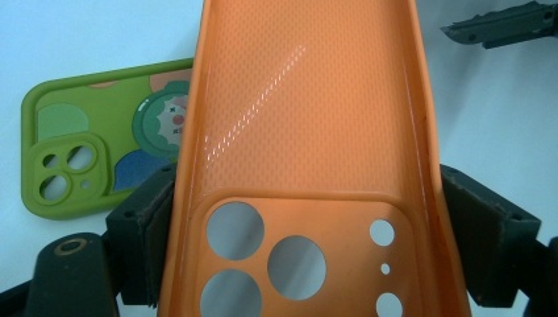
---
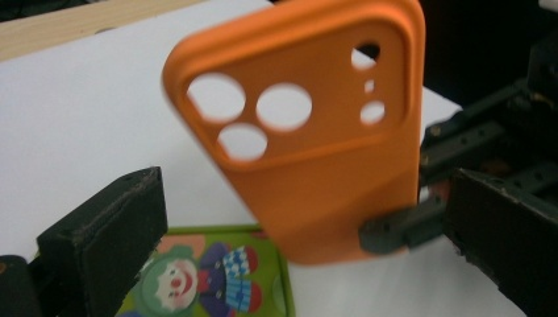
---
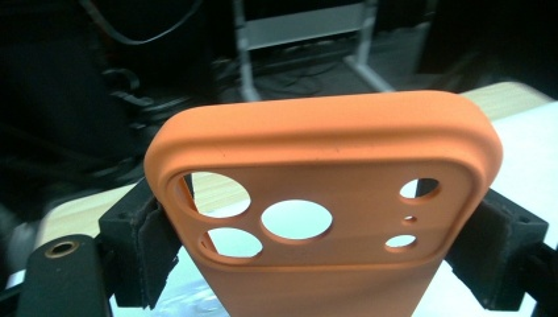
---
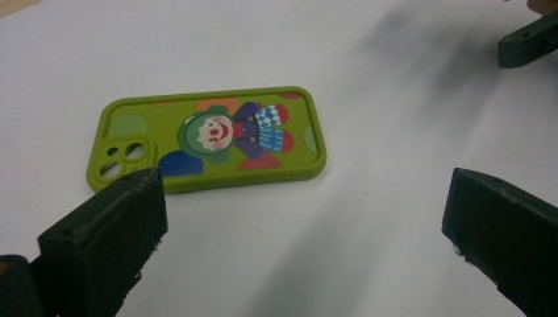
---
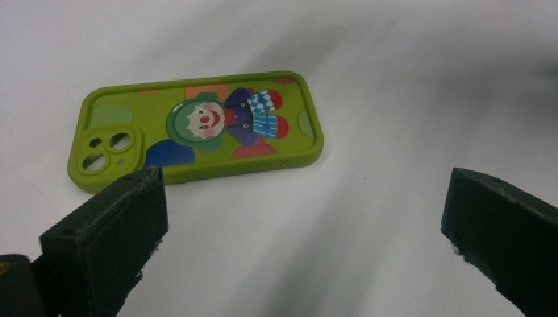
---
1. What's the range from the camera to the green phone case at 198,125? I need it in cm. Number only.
18.0
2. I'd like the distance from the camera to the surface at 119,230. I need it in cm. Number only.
6.5
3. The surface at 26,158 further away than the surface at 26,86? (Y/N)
N
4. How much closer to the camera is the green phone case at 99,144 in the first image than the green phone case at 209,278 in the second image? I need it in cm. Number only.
3.5
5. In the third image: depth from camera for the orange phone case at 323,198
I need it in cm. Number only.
6.0
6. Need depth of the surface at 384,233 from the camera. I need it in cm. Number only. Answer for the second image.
12.3
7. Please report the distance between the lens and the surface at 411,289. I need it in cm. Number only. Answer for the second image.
22.2
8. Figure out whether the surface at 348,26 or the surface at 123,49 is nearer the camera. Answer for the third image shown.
surface at 123,49
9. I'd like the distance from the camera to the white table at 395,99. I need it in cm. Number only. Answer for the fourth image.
22.9
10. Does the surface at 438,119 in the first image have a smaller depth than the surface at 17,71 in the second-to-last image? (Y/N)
Y
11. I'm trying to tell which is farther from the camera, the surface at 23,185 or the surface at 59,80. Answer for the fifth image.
surface at 59,80
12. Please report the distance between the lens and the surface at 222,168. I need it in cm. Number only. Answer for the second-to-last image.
17.8
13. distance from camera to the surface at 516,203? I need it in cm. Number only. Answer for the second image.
6.5
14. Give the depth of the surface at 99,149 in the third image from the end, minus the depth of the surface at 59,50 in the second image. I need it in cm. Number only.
86.9
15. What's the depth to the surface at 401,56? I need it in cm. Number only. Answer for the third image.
205.6
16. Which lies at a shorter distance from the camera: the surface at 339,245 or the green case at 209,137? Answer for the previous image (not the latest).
surface at 339,245
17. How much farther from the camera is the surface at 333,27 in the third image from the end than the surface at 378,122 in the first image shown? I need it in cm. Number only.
156.6
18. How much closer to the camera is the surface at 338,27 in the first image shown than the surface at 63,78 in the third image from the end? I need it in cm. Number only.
85.2
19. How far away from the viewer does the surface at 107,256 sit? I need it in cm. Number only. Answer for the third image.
6.5
